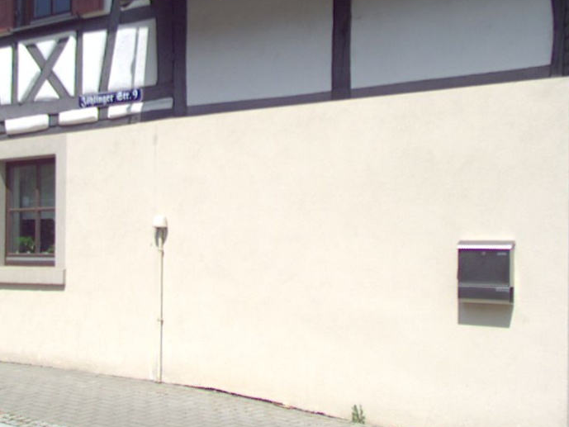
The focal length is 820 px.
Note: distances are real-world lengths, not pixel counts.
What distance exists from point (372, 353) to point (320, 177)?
1.47 metres

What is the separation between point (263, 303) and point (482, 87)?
250 cm

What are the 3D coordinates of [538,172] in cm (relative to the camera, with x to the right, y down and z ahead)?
(179, -28, 606)

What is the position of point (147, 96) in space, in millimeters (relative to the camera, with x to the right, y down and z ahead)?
(-1382, -1141, 8218)

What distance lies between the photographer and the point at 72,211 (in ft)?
27.6

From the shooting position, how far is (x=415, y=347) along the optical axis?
6.44 metres

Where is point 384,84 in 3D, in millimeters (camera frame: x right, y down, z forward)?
(802, -1016, 6842)

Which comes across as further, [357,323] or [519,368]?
[357,323]

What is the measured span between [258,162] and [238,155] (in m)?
0.24

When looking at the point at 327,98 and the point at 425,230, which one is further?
the point at 327,98

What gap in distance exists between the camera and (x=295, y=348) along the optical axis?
6981mm

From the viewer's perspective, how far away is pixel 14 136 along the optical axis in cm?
914

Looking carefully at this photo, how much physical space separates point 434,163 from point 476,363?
1.48 meters

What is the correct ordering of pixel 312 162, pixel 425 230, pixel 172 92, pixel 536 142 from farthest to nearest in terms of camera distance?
pixel 172 92
pixel 312 162
pixel 425 230
pixel 536 142

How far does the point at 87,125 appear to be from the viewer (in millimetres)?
8621

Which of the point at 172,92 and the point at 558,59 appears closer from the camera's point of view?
the point at 558,59

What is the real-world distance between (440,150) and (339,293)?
137cm

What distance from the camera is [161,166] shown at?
7.85m

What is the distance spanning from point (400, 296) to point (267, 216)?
1383 millimetres

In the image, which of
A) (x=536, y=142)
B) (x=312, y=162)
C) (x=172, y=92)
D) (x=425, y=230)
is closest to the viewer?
(x=536, y=142)

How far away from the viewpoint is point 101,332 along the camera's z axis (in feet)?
26.5

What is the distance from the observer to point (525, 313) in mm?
6035

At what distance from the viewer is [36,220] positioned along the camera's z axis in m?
9.00
